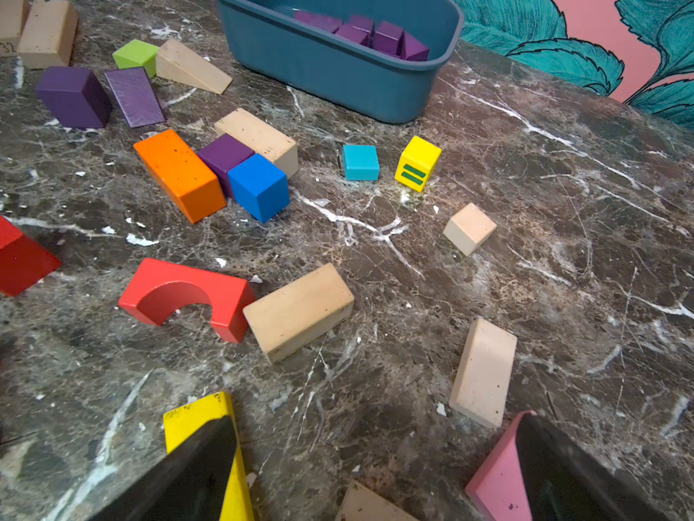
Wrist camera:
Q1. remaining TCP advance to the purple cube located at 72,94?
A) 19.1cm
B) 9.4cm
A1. A

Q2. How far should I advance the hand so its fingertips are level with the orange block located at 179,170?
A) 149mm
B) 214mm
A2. A

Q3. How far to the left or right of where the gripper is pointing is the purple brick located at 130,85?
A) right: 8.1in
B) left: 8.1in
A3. B

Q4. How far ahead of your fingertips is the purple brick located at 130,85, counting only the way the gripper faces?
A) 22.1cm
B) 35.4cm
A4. A

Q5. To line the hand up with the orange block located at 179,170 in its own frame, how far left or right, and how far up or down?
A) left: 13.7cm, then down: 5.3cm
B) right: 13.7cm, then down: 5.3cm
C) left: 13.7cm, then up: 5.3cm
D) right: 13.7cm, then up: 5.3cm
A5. C

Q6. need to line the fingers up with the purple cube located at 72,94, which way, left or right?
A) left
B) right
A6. A

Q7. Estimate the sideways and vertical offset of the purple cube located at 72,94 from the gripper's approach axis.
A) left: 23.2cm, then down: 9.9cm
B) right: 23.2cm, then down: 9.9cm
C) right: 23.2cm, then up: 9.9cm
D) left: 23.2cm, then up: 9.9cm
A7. D

